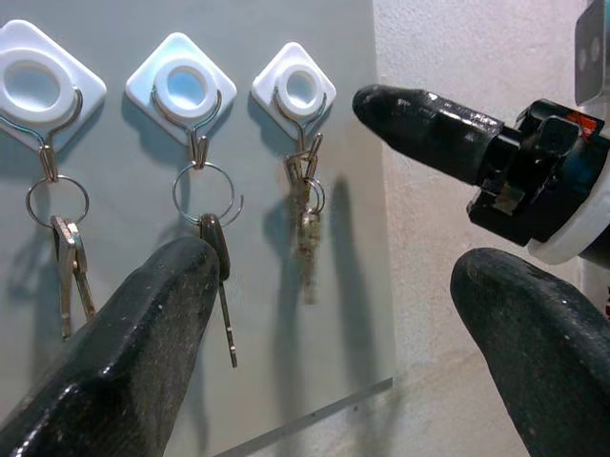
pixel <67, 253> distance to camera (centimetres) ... 16
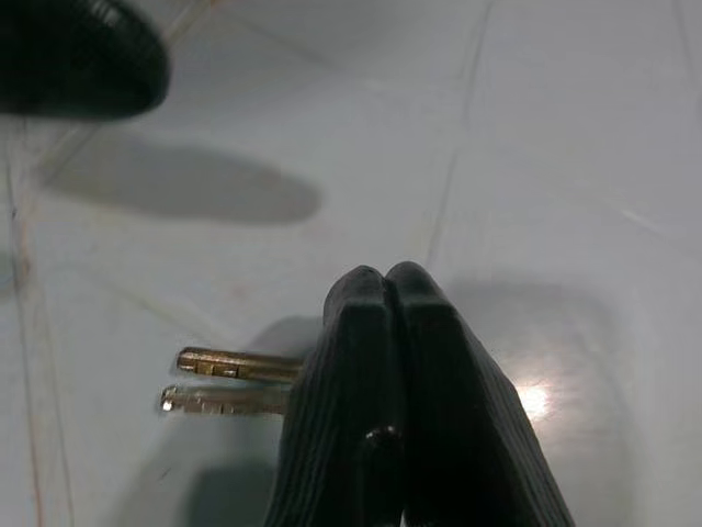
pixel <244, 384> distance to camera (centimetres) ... 11
